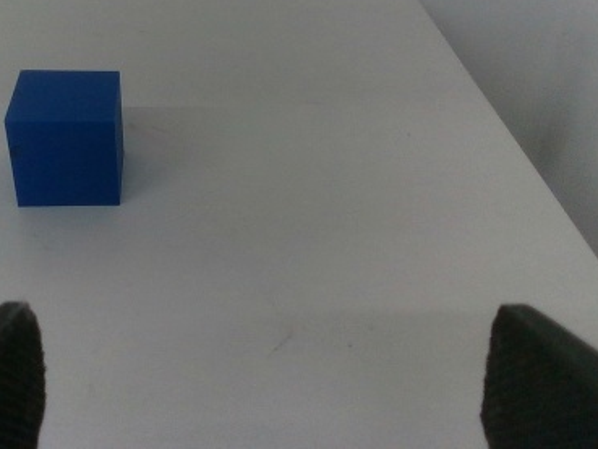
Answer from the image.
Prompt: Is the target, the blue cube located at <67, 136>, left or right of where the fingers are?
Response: left

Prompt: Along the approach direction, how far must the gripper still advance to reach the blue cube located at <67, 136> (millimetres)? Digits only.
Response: 237

